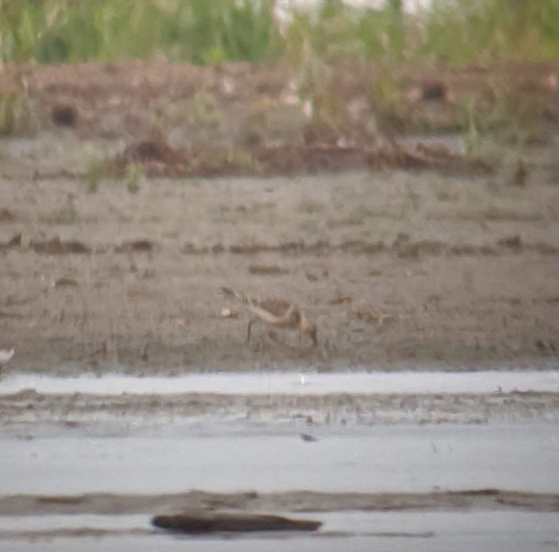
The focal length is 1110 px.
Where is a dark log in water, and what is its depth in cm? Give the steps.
Position in the image: (228, 522)
Edges: (151, 522), (321, 524)
Size in pixels = √((321 - 151)² + (524 - 522)²) = 170 px
True size ≈ 28.0 cm
Distance = focal length × true size / size in pixels = 1110 × 28.0 / 170 = 182.8 cm
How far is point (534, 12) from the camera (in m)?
1.891
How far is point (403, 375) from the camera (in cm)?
189.8
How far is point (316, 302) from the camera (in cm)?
191.6
